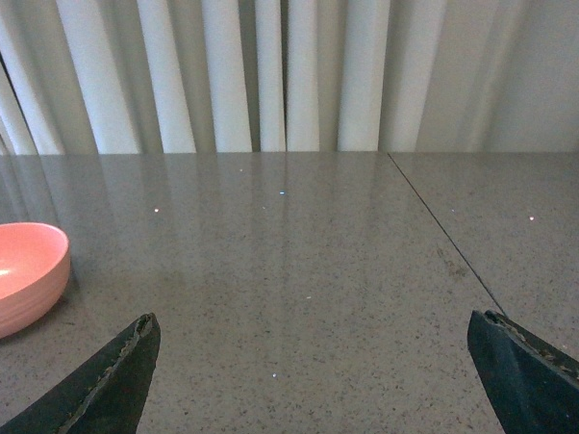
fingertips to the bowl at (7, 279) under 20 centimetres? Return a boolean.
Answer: false
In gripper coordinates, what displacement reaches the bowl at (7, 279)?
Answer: left by 26.2 centimetres, down by 14.9 centimetres and forward by 21.7 centimetres
